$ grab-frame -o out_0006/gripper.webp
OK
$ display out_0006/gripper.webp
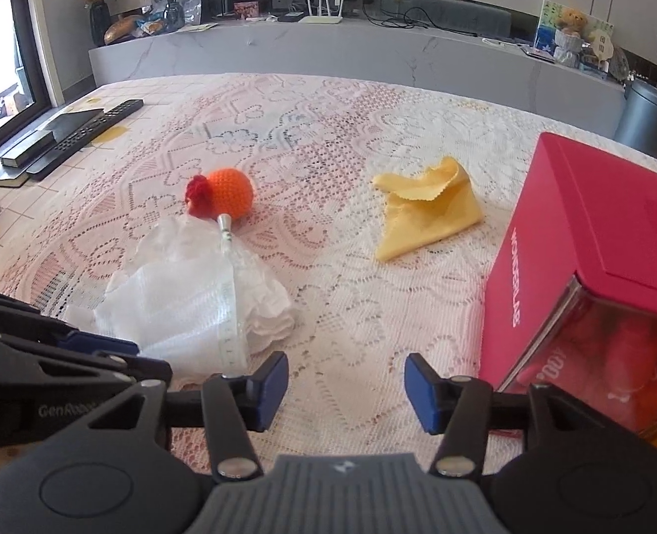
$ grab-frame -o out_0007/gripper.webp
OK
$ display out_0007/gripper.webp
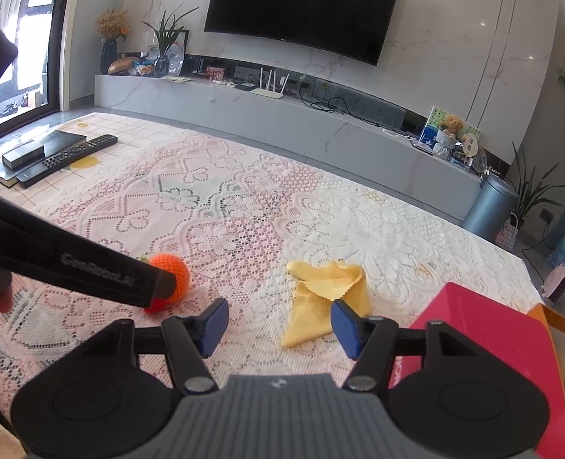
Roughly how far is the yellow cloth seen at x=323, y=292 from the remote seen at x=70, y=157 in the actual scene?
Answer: 461 mm
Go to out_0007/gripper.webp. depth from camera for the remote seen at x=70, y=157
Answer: 365 mm
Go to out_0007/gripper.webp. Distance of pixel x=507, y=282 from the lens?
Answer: 376 mm
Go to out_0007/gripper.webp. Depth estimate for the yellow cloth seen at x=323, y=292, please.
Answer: 250 mm
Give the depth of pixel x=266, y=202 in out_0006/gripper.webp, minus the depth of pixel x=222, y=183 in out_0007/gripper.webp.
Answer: -96 mm
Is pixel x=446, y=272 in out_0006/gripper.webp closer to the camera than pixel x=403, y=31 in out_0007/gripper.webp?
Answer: yes
